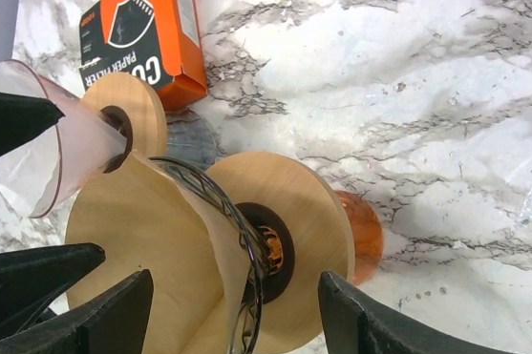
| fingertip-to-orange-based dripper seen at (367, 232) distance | 196 millimeters |
